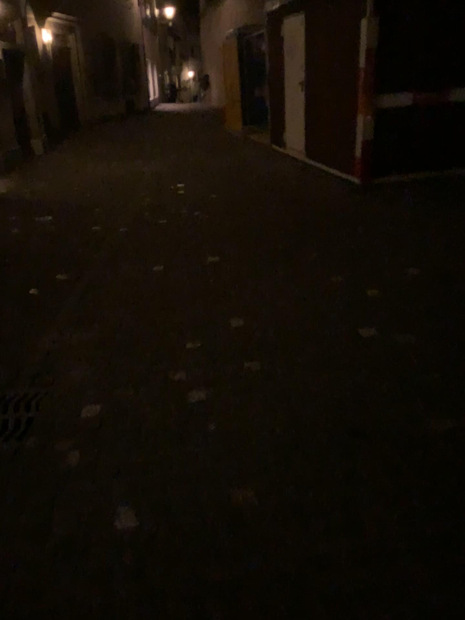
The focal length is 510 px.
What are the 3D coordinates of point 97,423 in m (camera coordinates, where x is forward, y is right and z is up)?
(2.41, -0.63, -0.57)

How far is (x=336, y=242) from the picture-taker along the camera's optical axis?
4746 millimetres

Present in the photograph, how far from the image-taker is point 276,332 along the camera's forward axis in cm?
319

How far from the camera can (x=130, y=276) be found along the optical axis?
13.9 ft

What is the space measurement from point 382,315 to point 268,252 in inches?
59.3

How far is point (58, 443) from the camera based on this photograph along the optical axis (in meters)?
2.28

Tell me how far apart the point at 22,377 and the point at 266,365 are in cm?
137

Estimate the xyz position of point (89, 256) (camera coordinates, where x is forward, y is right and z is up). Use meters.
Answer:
(4.77, -1.32, 0.43)

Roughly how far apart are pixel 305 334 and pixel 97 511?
1.68m

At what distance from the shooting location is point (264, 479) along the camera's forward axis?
6.51ft

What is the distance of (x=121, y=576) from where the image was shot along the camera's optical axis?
1.62 metres

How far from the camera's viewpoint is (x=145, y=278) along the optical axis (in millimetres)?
4160

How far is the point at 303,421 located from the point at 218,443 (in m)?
0.40

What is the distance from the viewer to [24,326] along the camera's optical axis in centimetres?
344

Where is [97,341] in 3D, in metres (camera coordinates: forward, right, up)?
(3.22, -0.85, -0.24)

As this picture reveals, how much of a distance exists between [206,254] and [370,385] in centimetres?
237

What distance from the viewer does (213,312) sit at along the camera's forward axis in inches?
138
